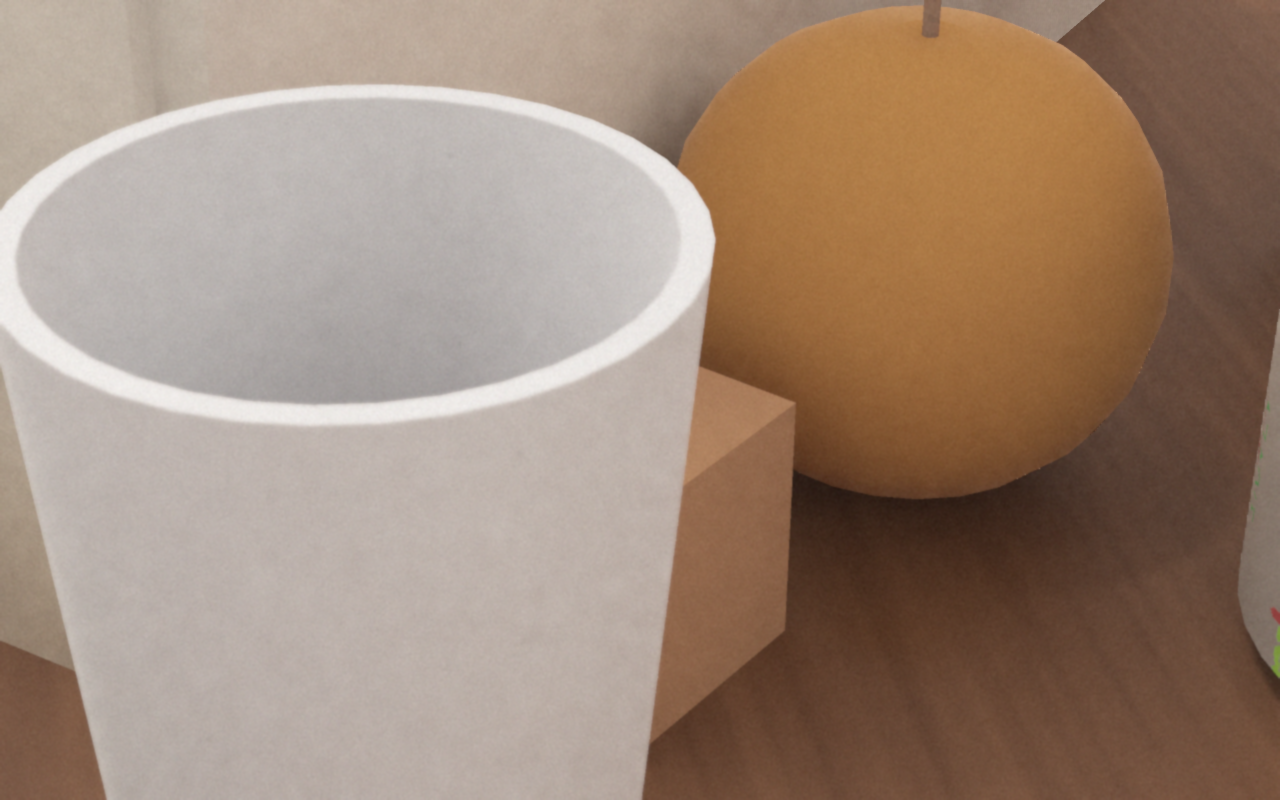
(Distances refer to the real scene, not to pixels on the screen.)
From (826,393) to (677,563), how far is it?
4.2cm

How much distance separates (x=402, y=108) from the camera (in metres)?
0.268

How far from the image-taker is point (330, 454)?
215mm

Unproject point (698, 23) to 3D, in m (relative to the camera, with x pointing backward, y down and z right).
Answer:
(-0.411, -0.059, 0.009)

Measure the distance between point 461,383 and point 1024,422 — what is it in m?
0.120

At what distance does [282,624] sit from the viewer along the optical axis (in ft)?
0.743

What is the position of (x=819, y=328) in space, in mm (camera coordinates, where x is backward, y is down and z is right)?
(-367, -10, 25)

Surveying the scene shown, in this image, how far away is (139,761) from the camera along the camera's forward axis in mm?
246

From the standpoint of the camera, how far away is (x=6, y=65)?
0.318 metres

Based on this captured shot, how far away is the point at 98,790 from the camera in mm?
344

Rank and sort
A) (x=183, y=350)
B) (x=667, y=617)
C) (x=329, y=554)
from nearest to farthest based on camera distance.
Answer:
(x=329, y=554), (x=183, y=350), (x=667, y=617)

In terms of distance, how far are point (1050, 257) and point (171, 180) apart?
14.5cm

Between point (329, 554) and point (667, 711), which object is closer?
point (329, 554)

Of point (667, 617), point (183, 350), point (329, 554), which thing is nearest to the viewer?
point (329, 554)

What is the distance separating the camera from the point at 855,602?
382 mm

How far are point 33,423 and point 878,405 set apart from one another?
16.4 centimetres

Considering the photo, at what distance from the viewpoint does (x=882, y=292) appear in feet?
1.190

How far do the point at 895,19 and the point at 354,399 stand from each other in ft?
0.450

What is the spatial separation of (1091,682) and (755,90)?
0.097 m

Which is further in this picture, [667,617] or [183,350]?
[667,617]

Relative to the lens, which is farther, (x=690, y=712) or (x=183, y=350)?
(x=690, y=712)

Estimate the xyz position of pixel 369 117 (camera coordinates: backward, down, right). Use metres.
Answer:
(-0.269, -0.029, -0.028)

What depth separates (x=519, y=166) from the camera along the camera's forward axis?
0.877 ft
